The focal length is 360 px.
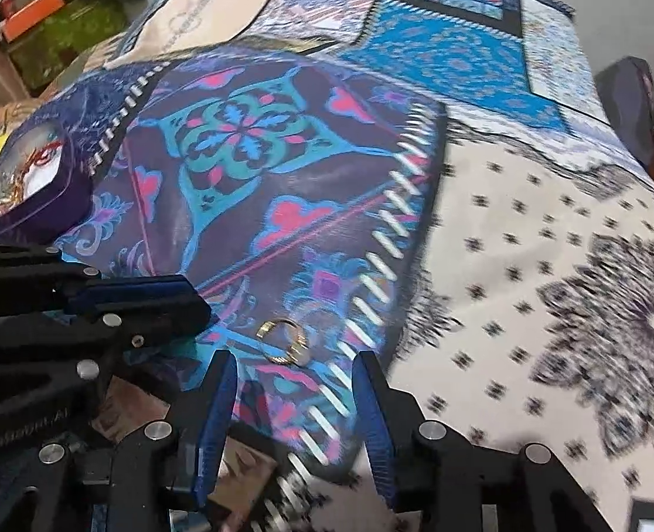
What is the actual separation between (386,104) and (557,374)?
168 mm

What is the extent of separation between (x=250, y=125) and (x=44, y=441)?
0.17 metres

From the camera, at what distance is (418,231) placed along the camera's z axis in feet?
0.51

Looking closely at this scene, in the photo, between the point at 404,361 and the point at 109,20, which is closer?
the point at 404,361

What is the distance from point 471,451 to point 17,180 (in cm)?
27.7

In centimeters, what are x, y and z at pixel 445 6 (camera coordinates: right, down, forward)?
(18.5, -38.0, 41.3)

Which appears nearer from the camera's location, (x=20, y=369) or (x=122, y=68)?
(x=20, y=369)

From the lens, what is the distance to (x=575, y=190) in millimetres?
161

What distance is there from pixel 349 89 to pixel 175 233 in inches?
5.29

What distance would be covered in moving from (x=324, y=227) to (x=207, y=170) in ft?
0.23

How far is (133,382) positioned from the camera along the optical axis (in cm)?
13.1

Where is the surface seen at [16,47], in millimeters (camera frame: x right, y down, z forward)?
(-1294, -971, 899)

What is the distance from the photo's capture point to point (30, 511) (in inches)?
1.63

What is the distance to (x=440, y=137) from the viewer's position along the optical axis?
171mm

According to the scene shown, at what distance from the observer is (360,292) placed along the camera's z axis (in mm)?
149

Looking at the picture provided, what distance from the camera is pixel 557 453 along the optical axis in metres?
0.08

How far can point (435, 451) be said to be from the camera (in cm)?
7.1

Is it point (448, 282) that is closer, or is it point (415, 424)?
point (415, 424)

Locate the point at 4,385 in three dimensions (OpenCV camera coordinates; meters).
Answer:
(-0.086, 0.032, 0.064)

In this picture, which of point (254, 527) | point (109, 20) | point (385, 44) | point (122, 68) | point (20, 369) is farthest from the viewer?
point (109, 20)

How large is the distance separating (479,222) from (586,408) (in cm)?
9.0

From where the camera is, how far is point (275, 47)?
0.29 meters

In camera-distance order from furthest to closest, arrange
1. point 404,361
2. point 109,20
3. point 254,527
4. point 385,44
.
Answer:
point 109,20 → point 385,44 → point 404,361 → point 254,527
